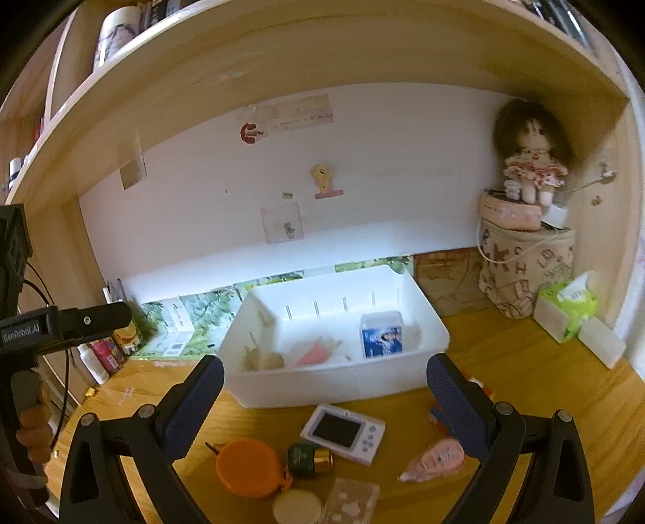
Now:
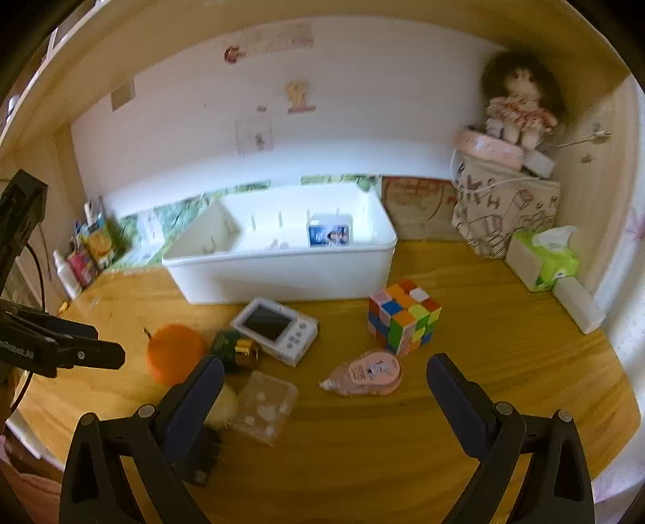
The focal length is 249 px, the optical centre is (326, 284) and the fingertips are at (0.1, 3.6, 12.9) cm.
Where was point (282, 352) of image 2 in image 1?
[358, 456]
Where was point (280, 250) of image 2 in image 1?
[344, 362]
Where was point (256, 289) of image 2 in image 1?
[315, 395]
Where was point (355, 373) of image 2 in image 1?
[428, 463]
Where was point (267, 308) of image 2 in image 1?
[334, 415]
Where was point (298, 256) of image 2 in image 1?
[358, 367]
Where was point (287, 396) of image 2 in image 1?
[372, 494]
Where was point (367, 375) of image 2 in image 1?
[438, 463]
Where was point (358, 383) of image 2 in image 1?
[431, 471]
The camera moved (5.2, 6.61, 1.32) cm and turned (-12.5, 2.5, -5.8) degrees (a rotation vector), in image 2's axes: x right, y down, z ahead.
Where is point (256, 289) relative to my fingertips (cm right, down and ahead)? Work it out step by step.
Same point in image 1: (315, 395)
Lens distortion: too large to triangulate
Depth by eye ~ 31.0 cm
Right of the camera ~ -9.0 cm
Down from the camera ~ 0.6 cm
Offset = (right, down, depth) - fingertips = (-9.0, 0.6, 31.0) - (0.1, 3.6, 12.9) = (-9.1, -3.0, 18.1) cm
Between the fingers? no
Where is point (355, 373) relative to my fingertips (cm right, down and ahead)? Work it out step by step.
Same point in image 1: (428, 463)
Lens distortion: too large to triangulate
Depth by eye ~ 22.2 cm
Right of the camera ~ 2.7 cm
Down from the camera ~ 8.3 cm
Offset = (right, down, depth) - fingertips = (2.7, 8.3, 22.2) - (0.1, 3.6, 12.9) = (2.6, 4.7, 9.3) cm
Between the fingers? no
